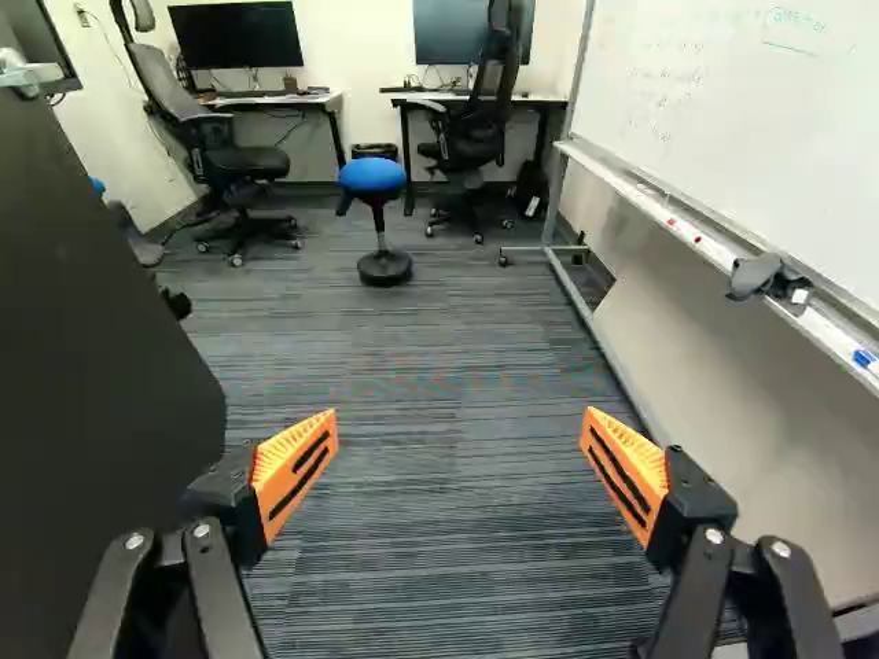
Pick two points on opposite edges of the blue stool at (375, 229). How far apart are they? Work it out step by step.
Real size ≈ 61.7 cm
Edge pixels: (370, 159), (380, 286)
Size in pixels = √((380 − 370)² + (286 − 159)²) = 127 px
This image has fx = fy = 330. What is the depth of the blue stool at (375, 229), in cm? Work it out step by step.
Distance = focal length × real size ÷ size in pixels = 330 × 61.7 ÷ 127 = 160.3 cm
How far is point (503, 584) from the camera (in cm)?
82.3
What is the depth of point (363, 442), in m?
1.110
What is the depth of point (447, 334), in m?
1.537
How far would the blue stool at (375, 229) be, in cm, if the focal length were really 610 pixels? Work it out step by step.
Distance = focal length × real size ÷ size in pixels = 610 × 61.7 ÷ 127 = 296.4 cm
